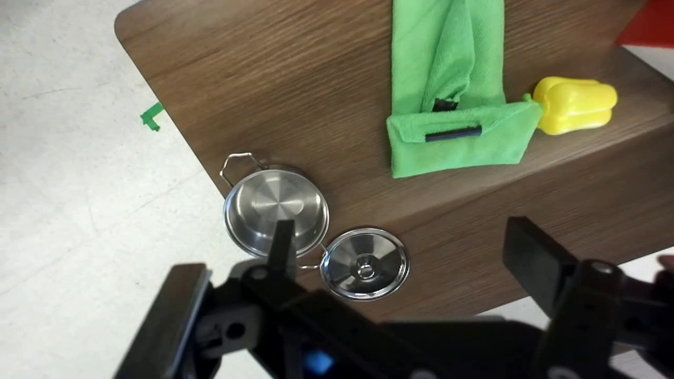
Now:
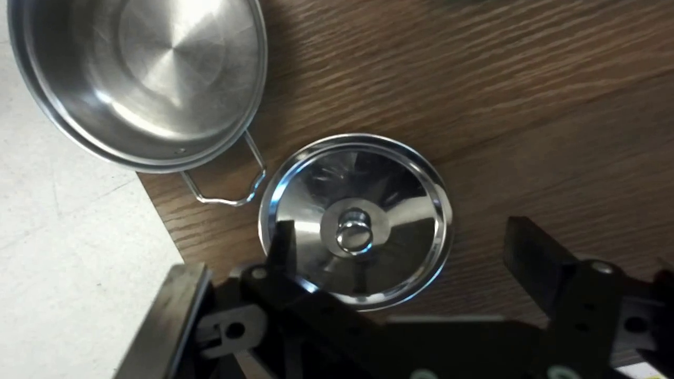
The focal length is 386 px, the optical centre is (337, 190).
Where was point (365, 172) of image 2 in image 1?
[368, 243]
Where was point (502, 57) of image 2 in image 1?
[422, 194]
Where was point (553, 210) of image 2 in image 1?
[451, 249]
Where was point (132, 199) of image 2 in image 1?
[158, 212]
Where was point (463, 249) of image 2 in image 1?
[415, 269]
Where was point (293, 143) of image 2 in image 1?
[334, 234]
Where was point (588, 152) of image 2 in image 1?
[463, 226]
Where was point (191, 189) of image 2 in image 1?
hidden
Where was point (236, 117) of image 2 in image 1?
[310, 229]
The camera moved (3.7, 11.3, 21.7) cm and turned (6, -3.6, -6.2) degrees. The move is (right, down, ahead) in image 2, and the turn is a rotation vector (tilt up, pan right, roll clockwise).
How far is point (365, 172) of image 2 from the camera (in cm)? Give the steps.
Match in image 1: (368, 243)
Lens distortion: small
With the camera's turn undone = (368, 243) rotated by (-6, 3.6, 6.2) degrees = (385, 290)
Disparity in y = 290 - 172 = 118 px
Pixels from centre = 290 - 190 = 100 px
Depth = (focal length * move down - pixels from centre * move ahead) / disparity = (386 * 11.3 - 100 * 21.7) / 118 = (4361.8 - 2170) / 118 = 2191.8 / 118 = 18.6 cm
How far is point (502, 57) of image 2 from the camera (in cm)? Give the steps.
Match in image 1: (422, 194)
Lens distortion: small
With the camera's turn undone = (422, 194) rotated by (-6, 3.6, 6.2) degrees = (445, 246)
Disparity in y = 246 - 57 = 189 px
Pixels from centre = 246 - 190 = 56 px
Depth = (focal length * move down - pixels from centre * move ahead) / disparity = (386 * 11.3 - 56 * 21.7) / 189 = (4361.8 - 1215.2) / 189 = 3146.6 / 189 = 16.6 cm
